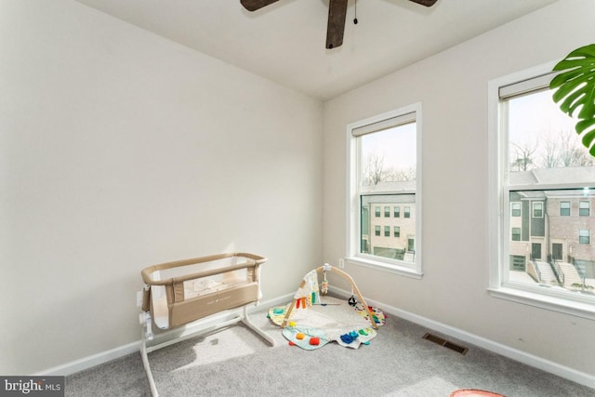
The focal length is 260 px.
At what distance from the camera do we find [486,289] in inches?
80.2

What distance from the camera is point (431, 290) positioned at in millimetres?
2371

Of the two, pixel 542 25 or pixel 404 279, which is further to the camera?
pixel 404 279

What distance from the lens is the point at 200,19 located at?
194cm

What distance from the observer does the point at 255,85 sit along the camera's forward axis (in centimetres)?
273

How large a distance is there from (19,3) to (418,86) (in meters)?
3.01

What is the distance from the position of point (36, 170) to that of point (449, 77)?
3.17 metres

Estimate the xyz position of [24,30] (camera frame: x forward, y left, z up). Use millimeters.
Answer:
(1625, 1714, 1057)

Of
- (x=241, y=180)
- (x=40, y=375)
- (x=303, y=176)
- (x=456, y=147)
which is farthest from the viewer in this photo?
(x=303, y=176)

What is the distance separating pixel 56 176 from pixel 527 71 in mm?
3338

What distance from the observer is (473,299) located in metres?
2.11

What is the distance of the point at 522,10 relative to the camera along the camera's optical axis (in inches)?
71.2

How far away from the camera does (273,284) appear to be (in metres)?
2.90

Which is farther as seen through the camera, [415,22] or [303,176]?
[303,176]

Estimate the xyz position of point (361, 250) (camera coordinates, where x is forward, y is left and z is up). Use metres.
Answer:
(3.14, -0.77, -0.63)

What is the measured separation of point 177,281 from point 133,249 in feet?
1.94

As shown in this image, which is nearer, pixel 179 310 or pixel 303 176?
pixel 179 310

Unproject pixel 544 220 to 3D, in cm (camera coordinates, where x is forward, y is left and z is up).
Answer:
(190, -181, -16)

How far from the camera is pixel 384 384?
167 centimetres

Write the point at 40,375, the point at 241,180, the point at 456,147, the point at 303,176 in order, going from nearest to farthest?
1. the point at 40,375
2. the point at 456,147
3. the point at 241,180
4. the point at 303,176

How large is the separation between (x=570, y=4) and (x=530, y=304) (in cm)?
204

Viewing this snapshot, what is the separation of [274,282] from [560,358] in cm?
234

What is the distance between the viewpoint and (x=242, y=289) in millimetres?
2006
